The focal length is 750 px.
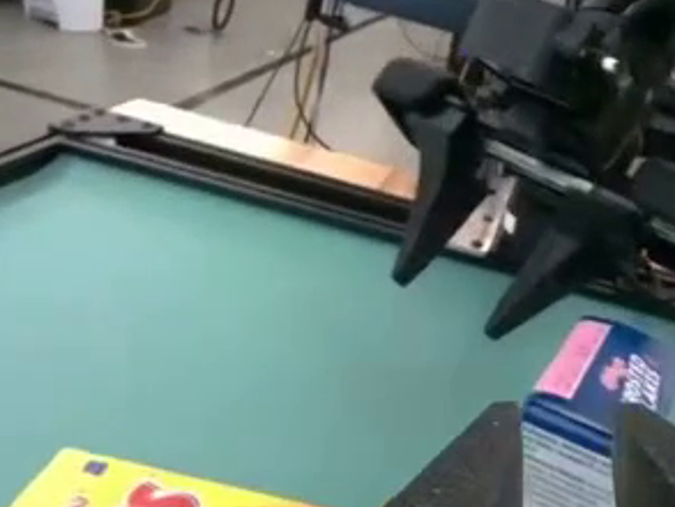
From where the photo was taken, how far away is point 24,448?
0.35 meters

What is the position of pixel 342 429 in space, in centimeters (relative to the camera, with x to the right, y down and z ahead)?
(0.3, 8.9, 38.0)

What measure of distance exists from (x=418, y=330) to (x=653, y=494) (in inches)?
15.57

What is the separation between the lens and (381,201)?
612 millimetres

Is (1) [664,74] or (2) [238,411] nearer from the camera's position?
(1) [664,74]

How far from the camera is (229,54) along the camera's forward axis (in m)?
4.44

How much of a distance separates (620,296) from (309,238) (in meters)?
0.23

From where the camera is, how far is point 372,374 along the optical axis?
16.73 inches

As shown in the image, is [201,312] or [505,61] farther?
[201,312]

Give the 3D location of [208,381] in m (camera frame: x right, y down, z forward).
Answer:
(-0.064, 0.067, 0.405)

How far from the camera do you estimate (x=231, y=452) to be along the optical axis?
358 mm

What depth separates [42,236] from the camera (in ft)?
1.69

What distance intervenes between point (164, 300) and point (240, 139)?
0.933 feet

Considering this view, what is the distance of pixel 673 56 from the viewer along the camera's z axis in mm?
342

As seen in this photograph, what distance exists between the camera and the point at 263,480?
13.59 inches

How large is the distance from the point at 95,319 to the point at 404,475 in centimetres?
19.6

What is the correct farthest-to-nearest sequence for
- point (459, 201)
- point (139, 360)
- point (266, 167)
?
point (266, 167)
point (139, 360)
point (459, 201)

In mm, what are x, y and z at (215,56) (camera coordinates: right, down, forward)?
(-633, -1070, 4396)

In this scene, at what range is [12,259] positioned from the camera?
48.9 cm

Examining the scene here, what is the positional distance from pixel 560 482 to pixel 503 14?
187 mm

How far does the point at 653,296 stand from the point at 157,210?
1.187ft

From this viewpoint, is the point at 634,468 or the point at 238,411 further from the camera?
the point at 238,411

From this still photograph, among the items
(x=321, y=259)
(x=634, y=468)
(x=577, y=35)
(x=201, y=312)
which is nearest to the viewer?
(x=634, y=468)
